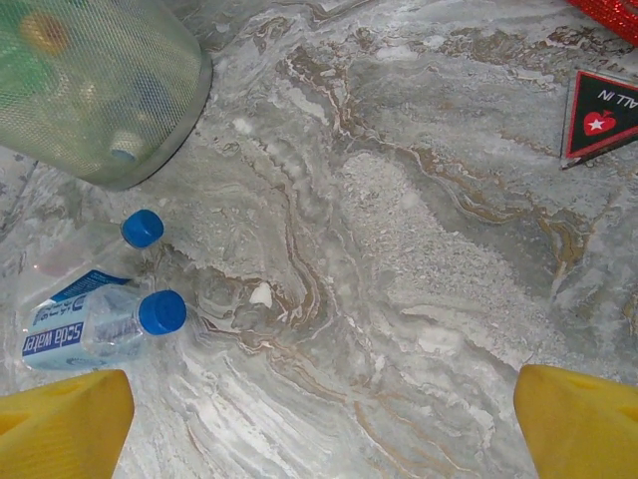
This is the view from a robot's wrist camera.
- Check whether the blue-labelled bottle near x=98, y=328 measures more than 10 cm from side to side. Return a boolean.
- False
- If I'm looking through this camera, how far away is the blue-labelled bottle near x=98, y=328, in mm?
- 287 mm.
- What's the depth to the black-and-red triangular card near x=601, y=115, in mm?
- 211 mm.
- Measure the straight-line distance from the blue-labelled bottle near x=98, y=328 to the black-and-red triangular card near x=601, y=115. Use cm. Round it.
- 35 cm.
